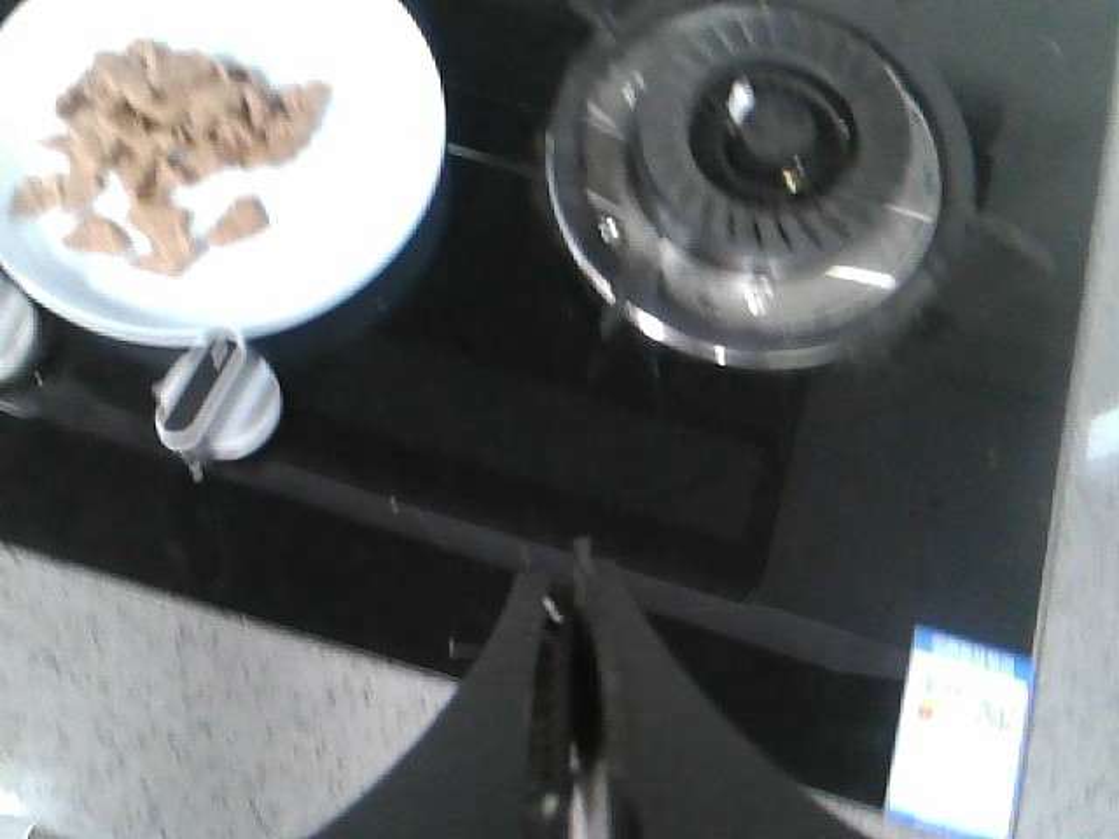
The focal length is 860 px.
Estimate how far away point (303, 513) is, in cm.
32.4
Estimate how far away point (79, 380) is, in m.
0.334
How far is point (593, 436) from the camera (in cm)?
33.7
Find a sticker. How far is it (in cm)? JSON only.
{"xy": [960, 726], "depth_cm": 31.5}
